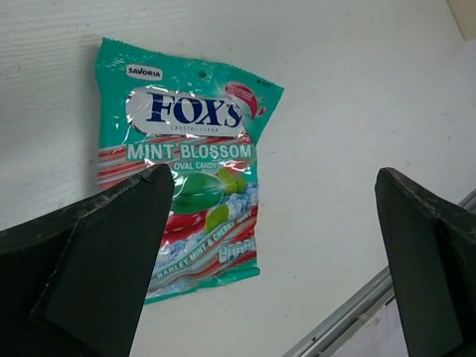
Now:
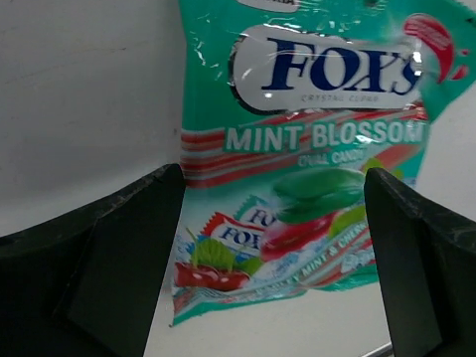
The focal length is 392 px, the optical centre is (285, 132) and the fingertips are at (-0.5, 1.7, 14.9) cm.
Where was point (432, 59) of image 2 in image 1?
[245, 106]
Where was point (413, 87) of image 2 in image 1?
[238, 122]
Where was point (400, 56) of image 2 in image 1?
[225, 102]
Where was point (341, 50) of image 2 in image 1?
[189, 99]
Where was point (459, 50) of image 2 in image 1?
[258, 98]
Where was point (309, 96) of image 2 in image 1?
[175, 127]
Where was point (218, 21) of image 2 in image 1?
[118, 85]
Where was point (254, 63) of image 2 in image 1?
[141, 105]
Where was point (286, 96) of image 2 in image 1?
[161, 126]
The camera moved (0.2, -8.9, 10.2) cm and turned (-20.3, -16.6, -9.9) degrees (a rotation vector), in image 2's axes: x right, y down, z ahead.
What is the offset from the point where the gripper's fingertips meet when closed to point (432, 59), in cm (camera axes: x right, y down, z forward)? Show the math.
Match in image 1: (245, 106)
Lens distortion: small
Without the rotation = (245, 106) rotated by (20.3, 16.6, 9.9) degrees = (381, -42)
Disparity in y = -42 − 59 = -101 px
Pixels from centre = -42 − 132 = -174 px
Depth = (focal length × move down − pixels from centre × move ahead) / disparity = (392 × (-8.9) − (-174) × 10.2) / (-101) = (-3488.8 − (-1774.8)) / (-101) = -1714 / (-101) = 17.0 cm
Right of the camera = (x − centre x) × depth / focal length = (432 − 285) × 17.0 / 392 = 6.4 cm
Down from the camera = (y − centre y) × depth / focal length = (59 − 132) × 17.0 / 392 = -3.2 cm
Offset = (right, down, depth) − fingertips = (6.4, -3.2, 17.0) − (-0.5, 1.7, 14.9) = (6.9, -4.9, 2.1) cm
If I closed now, would that point be between the fingertips? no
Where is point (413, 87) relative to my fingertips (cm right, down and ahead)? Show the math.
Match in image 1: (238, 122)
Lens distortion: small
Without the rotation = (238, 122) rotated by (20.3, 16.6, 9.9) degrees = (370, -24)
Disparity in y = -24 − 87 = -111 px
Pixels from centre = -24 − 132 = -156 px
Depth = (focal length × move down − pixels from centre × move ahead) / disparity = (392 × (-8.9) − (-156) × 10.2) / (-111) = (-3488.8 − (-1591.2)) / (-111) = -1897.6 / (-111) = 17.1 cm
Right of the camera = (x − centre x) × depth / focal length = (413 − 285) × 17.1 / 392 = 5.6 cm
Down from the camera = (y − centre y) × depth / focal length = (87 − 132) × 17.1 / 392 = -2.0 cm
Offset = (right, down, depth) − fingertips = (5.6, -2.0, 17.1) − (-0.5, 1.7, 14.9) = (6.1, -3.7, 2.2) cm
If I closed now, would that point be between the fingertips? no
